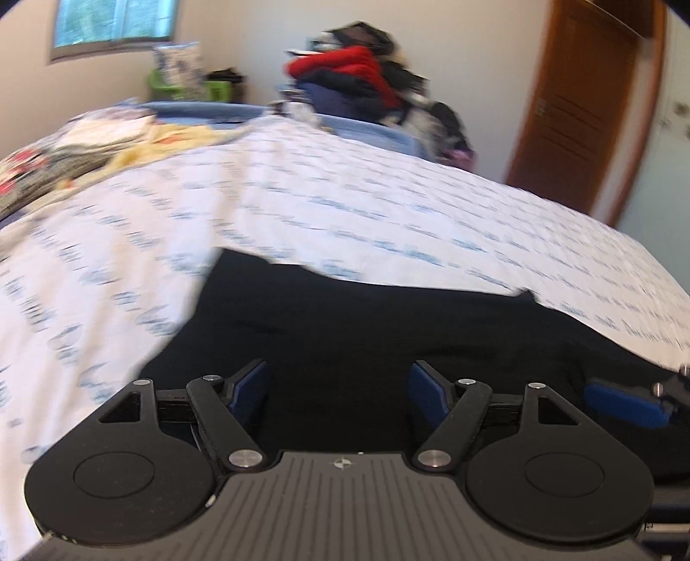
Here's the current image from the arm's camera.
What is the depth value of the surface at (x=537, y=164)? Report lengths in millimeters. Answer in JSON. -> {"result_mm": 2114}
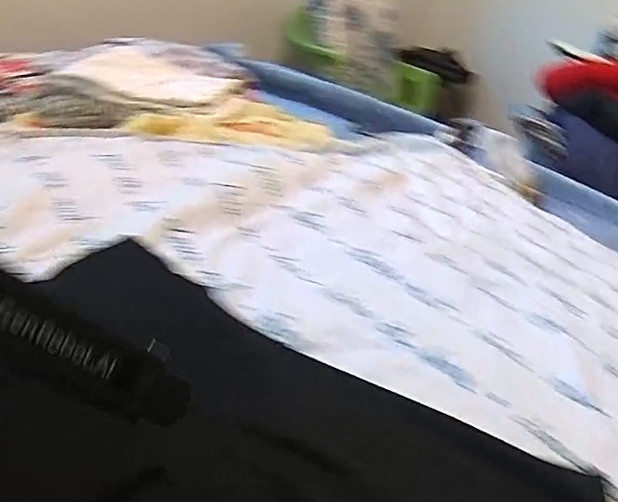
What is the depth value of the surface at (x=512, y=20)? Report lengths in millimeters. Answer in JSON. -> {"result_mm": 2853}
